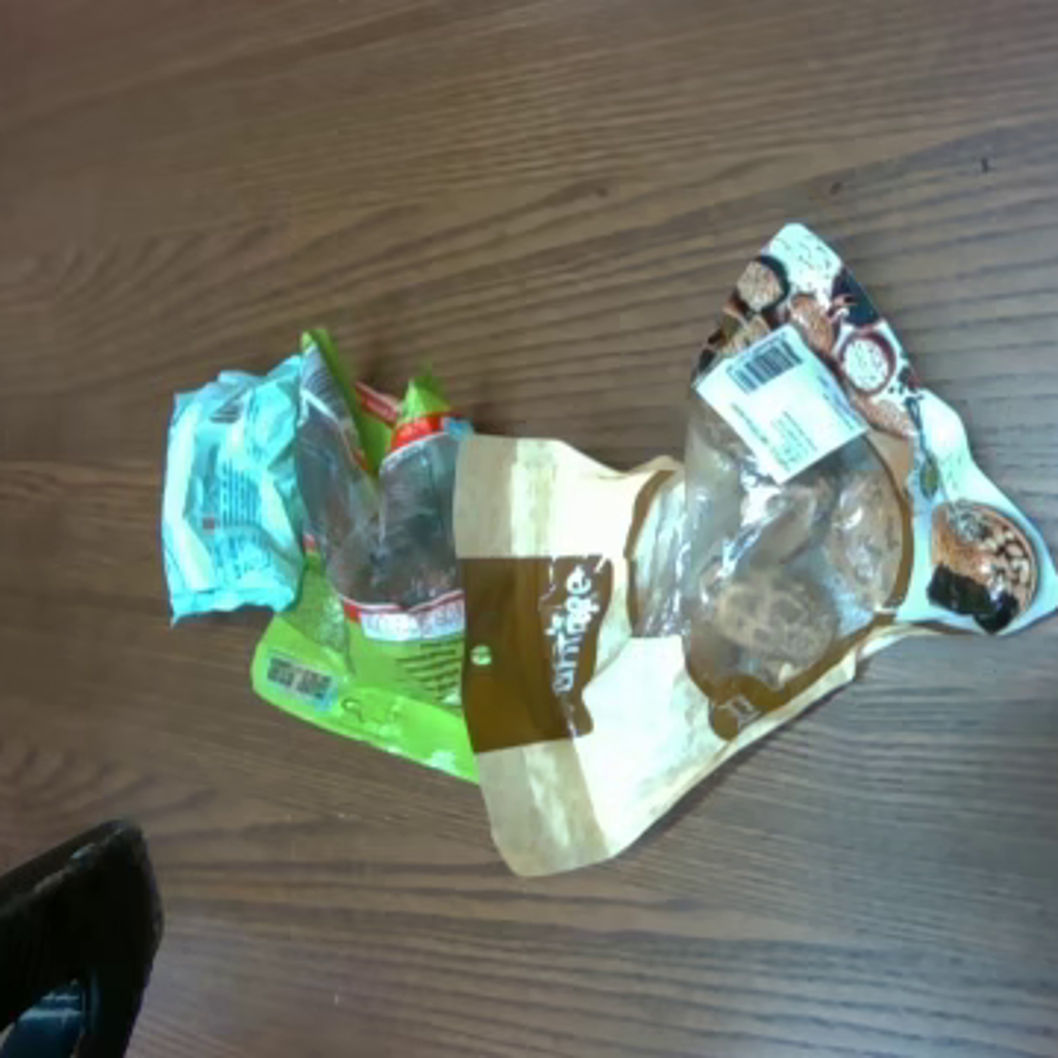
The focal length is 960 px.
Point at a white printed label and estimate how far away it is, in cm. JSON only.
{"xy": [774, 392], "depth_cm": 31.5}
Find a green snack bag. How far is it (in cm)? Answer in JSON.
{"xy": [362, 650], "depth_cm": 38.4}
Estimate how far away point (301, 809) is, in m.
0.451
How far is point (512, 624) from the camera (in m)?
0.349
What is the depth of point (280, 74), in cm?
48.3
